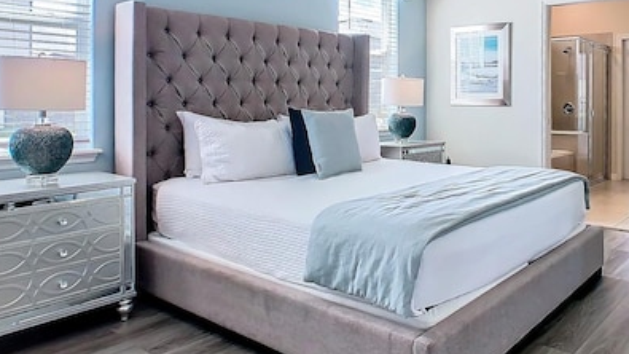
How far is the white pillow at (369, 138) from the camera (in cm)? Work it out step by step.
Endpoints: (363, 114), (373, 161)
True span: about 35.7 cm
Span in pixels = sqrt((373 - 363)^2 + (161 - 114)^2) = 48 px
Focal length: about 540 px
Depth = focal length * true span / span in pixels = 540 * 35.7 / 48 = 401.6 cm
